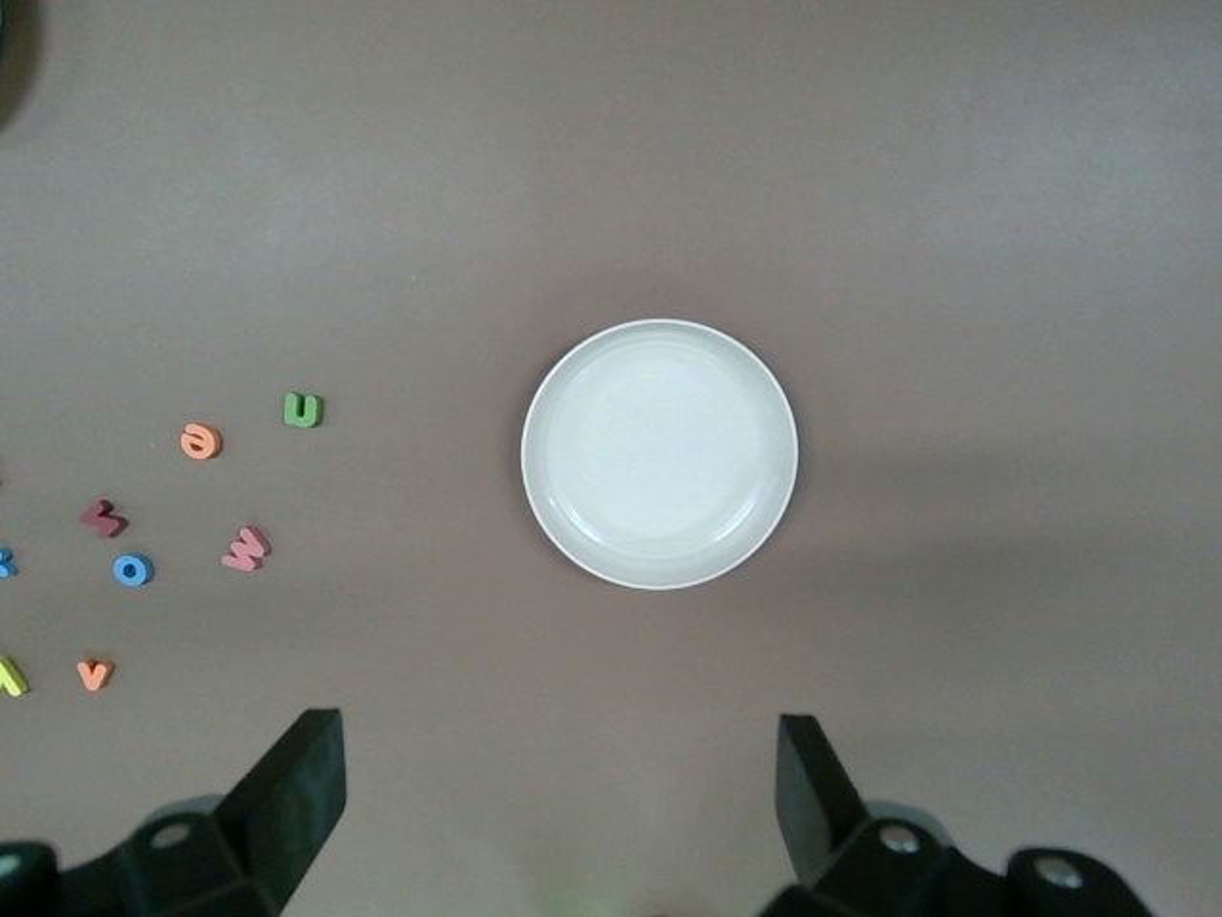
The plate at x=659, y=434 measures 0.198m across.
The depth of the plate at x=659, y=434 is 0.545m.
